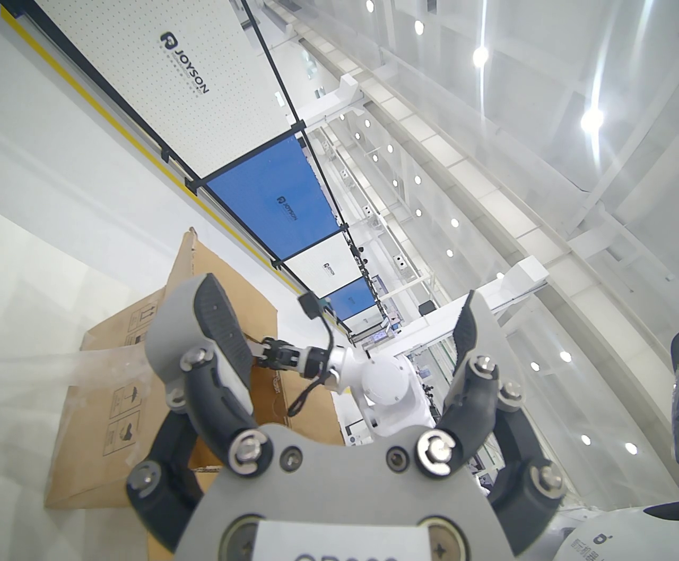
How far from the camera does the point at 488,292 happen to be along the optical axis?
5419 millimetres

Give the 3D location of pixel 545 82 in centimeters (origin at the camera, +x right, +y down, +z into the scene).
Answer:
(352.4, -351.1, 409.2)

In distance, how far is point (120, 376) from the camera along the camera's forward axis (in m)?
0.279

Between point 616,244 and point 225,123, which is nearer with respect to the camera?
point 225,123

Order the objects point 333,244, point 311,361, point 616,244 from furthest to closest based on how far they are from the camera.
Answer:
point 616,244
point 333,244
point 311,361

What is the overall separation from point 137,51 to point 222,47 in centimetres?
52.5

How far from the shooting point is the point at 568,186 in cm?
475.0

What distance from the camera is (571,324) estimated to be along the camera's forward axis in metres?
5.077

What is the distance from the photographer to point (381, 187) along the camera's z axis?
857.7cm

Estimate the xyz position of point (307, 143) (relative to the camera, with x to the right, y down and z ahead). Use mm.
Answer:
(-346, -1297, 2361)

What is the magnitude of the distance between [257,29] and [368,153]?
7.721 m

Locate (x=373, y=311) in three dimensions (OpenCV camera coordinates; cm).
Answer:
(63.8, 65.8, 551.9)

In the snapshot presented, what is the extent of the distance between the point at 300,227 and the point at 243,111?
4.434 ft

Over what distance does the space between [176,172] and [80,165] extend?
37.10 inches

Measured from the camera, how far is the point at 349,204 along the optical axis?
26.939ft

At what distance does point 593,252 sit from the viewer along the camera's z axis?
187.69 inches

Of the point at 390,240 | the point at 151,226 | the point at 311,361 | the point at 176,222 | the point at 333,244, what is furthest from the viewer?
the point at 390,240

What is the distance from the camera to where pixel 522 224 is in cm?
547.1

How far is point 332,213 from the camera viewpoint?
3117 mm

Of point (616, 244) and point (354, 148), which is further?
point (354, 148)

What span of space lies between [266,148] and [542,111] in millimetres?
5323

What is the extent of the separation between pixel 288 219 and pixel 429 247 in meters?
6.138
